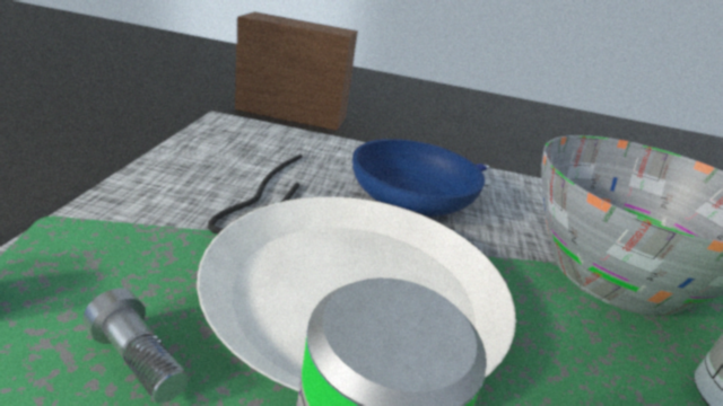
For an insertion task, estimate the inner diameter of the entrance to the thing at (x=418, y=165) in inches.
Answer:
5 inches
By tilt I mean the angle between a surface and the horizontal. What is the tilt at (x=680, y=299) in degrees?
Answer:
63°
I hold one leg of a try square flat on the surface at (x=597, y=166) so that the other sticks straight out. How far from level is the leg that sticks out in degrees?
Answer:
20°
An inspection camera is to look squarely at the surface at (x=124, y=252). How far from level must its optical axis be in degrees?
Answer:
90°
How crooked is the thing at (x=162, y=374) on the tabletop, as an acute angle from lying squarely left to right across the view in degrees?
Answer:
43°
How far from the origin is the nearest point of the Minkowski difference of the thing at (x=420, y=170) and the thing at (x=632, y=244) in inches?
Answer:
2 inches
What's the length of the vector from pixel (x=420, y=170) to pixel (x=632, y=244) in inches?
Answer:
10 inches
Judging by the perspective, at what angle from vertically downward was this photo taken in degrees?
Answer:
61°
